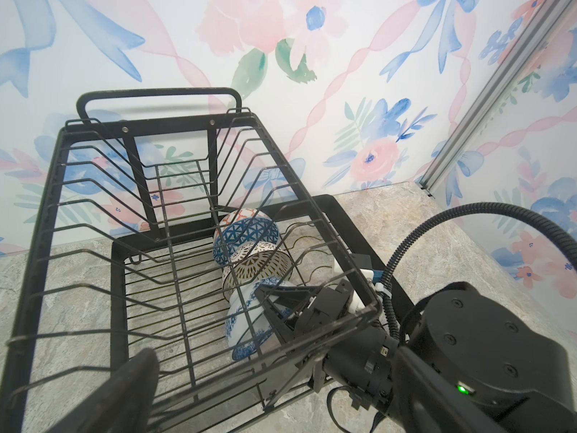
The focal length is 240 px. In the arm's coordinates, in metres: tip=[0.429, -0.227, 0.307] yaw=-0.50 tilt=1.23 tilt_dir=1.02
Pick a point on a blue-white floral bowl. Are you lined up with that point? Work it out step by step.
Blue-white floral bowl: at (238, 334)
Where the gripper would land if lowered straight down: below the picture
Error right in the picture: about -0.015 m
Error up in the picture: about 0.076 m
Picture right, in the arm's axes = (cos(yaw), sin(yaw)) = (cos(-0.50), sin(-0.50)) = (0.878, -0.479)
Picture up, in the arm's axes = (-sin(yaw), cos(yaw)) = (0.479, 0.878)
Move = error right * picture right + error up * picture up = -0.015 * (0.878, -0.479) + 0.076 * (0.479, 0.878) = (0.023, 0.074) m
New position = tip + move = (0.429, -0.227) + (0.023, 0.074) = (0.452, -0.153) m
Length of the move = sqrt(0.023^2 + 0.074^2) = 0.077 m
Lined up (within 0.02 m)? 0.077 >= 0.02, so no
